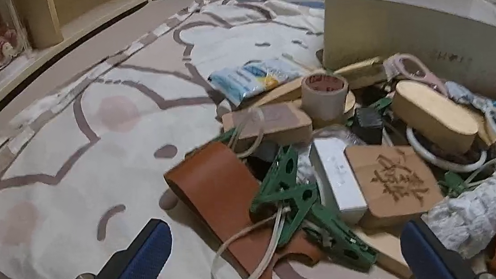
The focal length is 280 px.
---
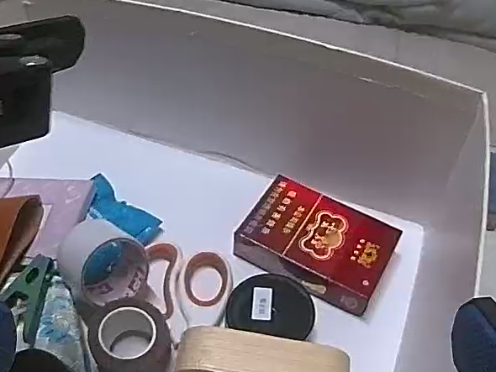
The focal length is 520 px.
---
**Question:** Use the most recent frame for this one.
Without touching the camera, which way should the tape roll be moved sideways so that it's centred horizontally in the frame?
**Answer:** right

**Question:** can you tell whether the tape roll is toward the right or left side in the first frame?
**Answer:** right

